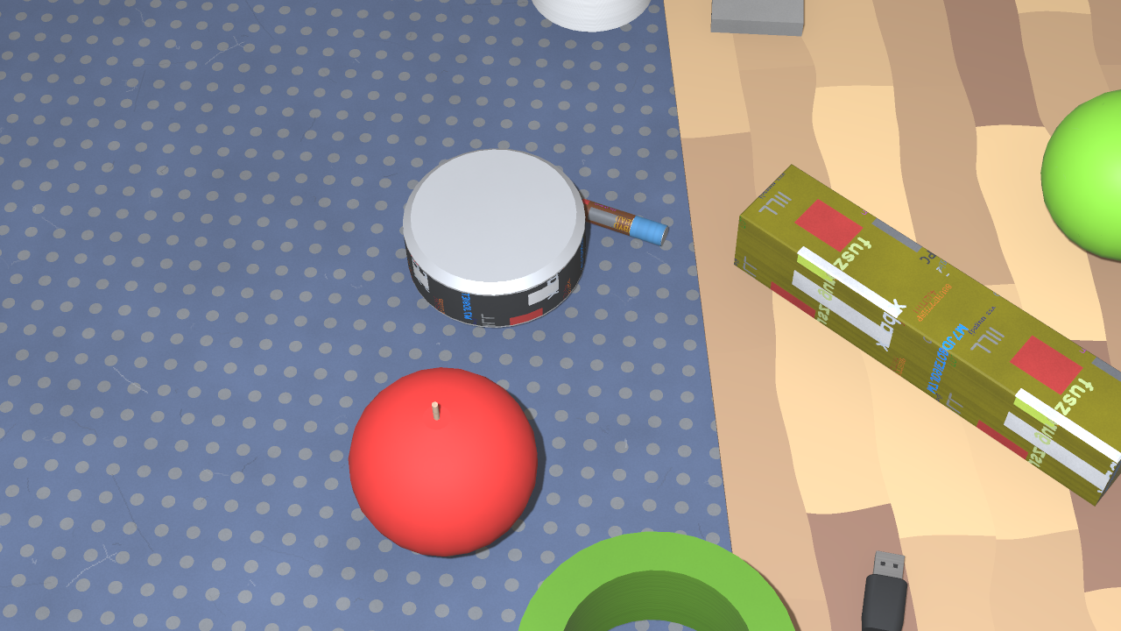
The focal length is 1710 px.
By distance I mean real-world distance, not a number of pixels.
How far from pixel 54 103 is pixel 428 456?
33.2 cm

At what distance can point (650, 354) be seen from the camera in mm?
790

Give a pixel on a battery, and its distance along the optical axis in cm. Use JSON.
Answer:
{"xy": [624, 223], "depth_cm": 82.0}

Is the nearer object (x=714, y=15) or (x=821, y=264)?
(x=821, y=264)

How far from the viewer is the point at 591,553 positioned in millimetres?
679

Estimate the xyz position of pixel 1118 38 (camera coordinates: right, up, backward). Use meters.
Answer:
(0.290, 0.144, -0.890)

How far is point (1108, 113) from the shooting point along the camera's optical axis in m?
0.771

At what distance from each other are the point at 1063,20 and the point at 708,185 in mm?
219

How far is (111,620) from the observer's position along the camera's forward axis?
0.721 meters

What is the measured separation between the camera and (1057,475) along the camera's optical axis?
29.26 inches

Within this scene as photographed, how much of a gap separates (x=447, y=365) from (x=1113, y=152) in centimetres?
31.4

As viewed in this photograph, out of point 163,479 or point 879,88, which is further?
point 879,88

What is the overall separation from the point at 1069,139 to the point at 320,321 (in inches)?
13.97

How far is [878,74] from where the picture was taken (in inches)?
34.60

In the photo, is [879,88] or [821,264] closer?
[821,264]

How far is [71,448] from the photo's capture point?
76.8cm

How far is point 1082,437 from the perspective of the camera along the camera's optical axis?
71.3 centimetres

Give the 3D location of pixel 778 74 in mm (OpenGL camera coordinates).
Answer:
(112, 124, -880)

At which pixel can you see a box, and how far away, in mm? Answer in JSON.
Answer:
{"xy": [938, 329], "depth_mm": 744}
